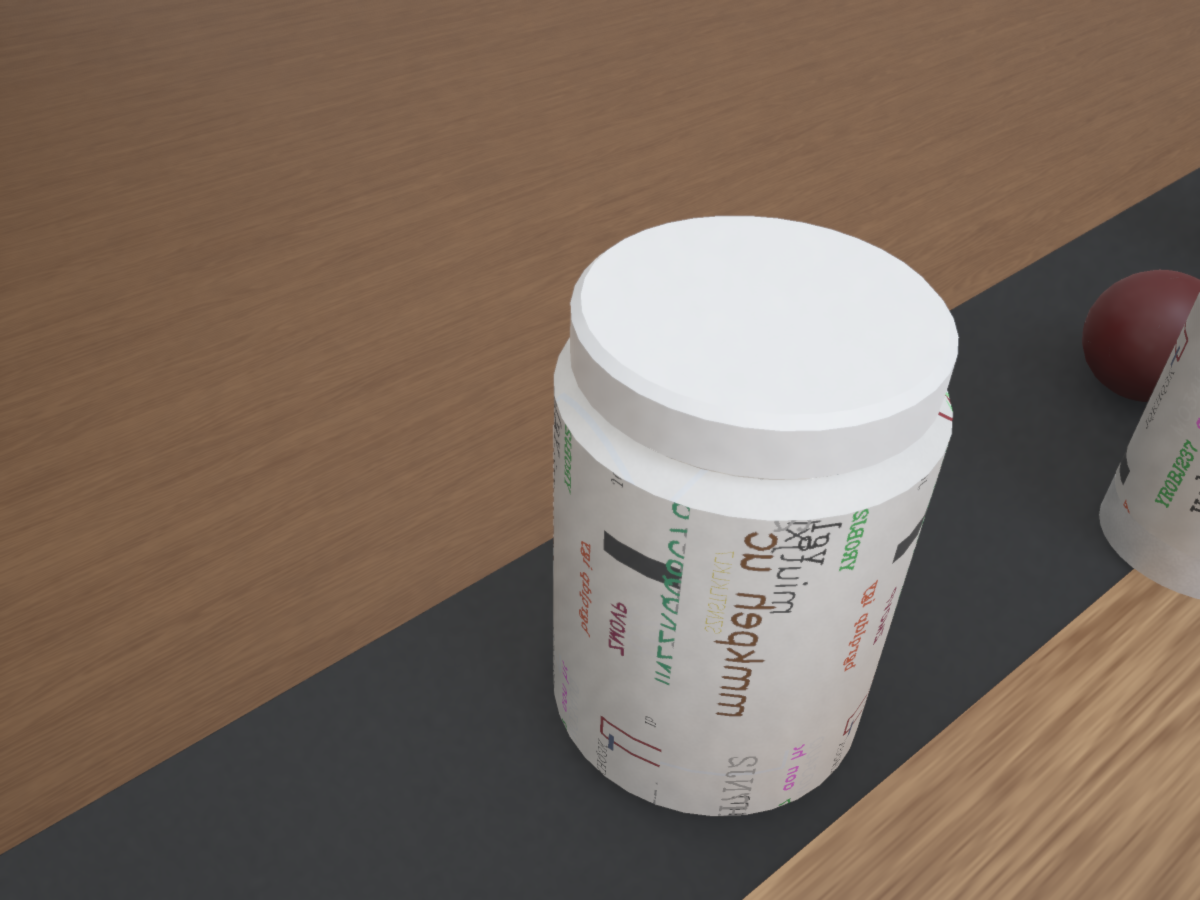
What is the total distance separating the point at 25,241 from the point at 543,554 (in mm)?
1657

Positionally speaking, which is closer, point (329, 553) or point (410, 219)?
point (329, 553)

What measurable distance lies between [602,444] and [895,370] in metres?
0.06

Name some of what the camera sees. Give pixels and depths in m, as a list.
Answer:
- jar (737, 501): 0.186 m

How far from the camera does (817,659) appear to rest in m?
0.21

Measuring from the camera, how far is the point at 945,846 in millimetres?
250

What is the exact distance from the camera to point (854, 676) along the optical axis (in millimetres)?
230

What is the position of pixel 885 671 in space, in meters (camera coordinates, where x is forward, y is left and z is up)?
(0.292, -0.080, -0.062)

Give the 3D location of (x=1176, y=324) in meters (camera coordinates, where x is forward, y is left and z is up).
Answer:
(0.360, -0.200, 0.044)

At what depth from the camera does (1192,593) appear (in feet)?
1.03

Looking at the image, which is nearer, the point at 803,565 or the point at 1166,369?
the point at 803,565

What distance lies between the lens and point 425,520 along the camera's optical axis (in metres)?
1.20

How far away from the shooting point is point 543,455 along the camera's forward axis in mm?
1296

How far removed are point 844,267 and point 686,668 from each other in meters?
0.09

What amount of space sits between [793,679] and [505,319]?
1347 millimetres

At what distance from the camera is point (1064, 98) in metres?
2.27

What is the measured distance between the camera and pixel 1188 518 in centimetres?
30.2

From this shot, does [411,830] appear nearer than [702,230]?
No
